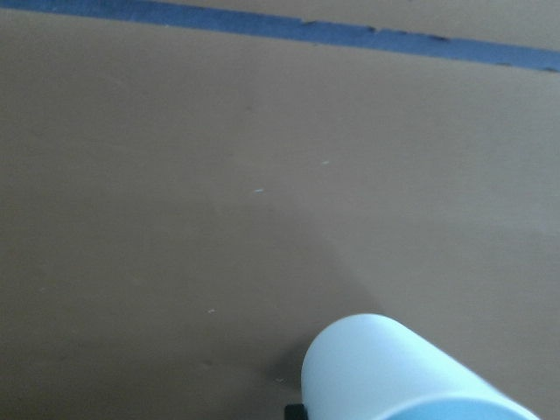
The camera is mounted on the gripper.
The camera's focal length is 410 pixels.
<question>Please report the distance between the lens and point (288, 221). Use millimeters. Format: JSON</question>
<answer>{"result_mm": 193}</answer>
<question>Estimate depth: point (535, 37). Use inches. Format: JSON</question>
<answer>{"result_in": 7.5}</answer>
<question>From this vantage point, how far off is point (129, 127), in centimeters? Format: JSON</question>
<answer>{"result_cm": 18.4}</answer>
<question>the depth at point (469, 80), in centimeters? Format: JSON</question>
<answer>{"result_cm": 19.1}</answer>
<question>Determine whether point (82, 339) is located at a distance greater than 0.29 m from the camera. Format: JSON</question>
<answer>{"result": false}</answer>
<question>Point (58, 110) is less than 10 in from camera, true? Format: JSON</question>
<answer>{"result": true}</answer>
